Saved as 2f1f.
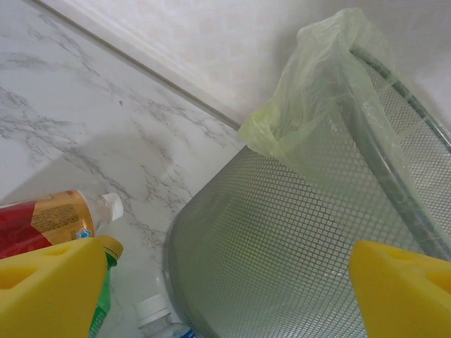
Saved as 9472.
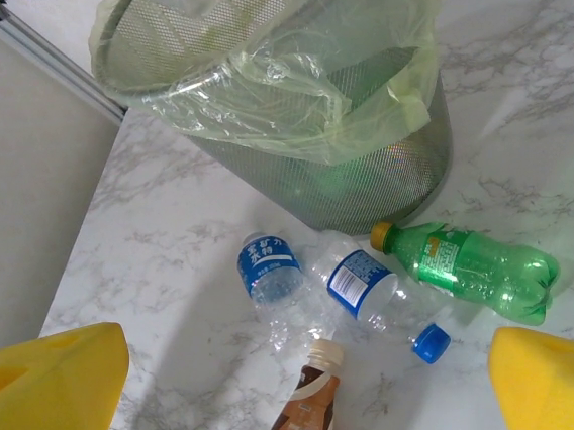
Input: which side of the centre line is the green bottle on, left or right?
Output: right
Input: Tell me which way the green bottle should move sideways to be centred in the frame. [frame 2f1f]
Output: right
